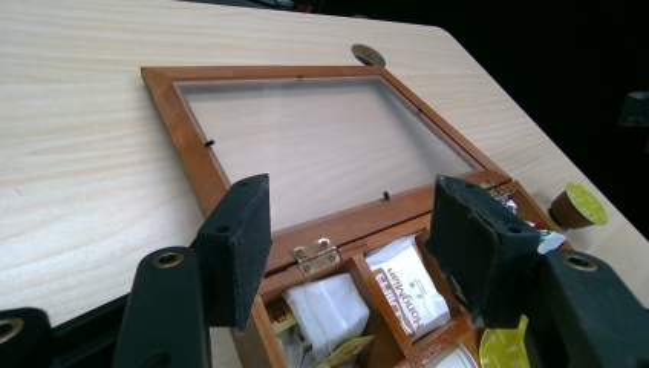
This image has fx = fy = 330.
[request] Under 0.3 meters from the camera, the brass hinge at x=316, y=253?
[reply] yes
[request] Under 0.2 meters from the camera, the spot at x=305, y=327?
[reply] yes
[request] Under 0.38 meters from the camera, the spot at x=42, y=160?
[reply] yes
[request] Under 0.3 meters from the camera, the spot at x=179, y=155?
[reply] yes
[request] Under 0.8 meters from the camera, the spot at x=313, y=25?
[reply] yes
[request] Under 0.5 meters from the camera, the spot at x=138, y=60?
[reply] yes
